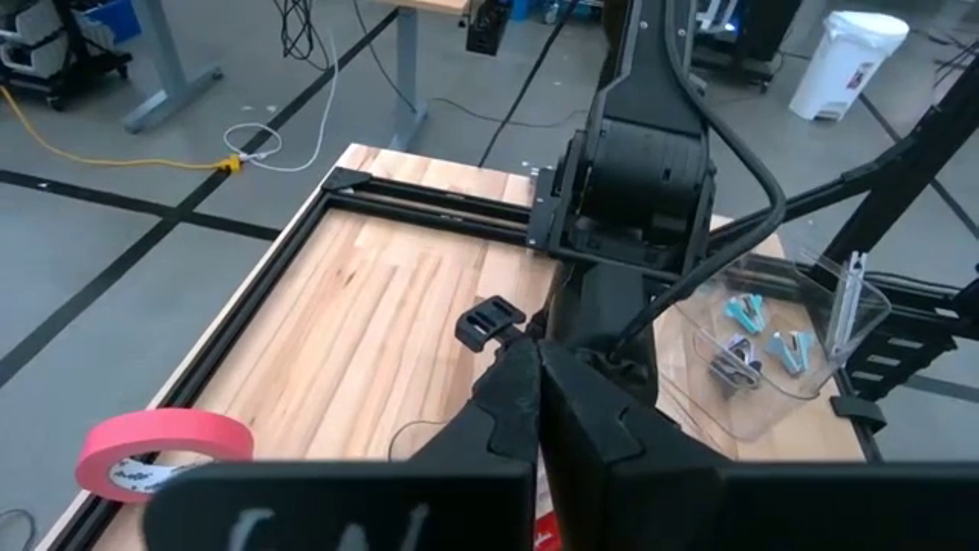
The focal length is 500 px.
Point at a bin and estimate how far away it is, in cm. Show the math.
Location: (865, 35)
Endpoints: (820, 44), (868, 82)
Size in the image = √((868 − 820)² + (82 − 44)²) = 61 px
Real size ≈ 38.9 cm
Depth = focal length × real size / size in the image = 500 × 38.9 / 61 = 318.9 cm
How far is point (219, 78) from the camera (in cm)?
276.3
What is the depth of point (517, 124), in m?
2.773
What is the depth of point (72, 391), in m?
1.368
